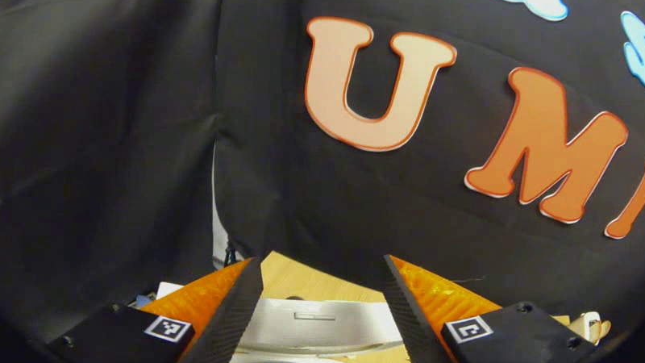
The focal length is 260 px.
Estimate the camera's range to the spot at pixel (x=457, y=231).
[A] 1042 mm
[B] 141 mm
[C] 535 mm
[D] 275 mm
C
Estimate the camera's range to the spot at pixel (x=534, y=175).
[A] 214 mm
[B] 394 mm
B
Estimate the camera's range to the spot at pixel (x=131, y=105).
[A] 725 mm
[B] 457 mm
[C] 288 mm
B
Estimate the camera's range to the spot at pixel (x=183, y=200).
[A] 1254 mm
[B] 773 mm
B
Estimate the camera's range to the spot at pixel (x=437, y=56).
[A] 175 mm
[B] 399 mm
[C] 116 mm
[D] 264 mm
B
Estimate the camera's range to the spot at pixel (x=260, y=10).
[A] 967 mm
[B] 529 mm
B
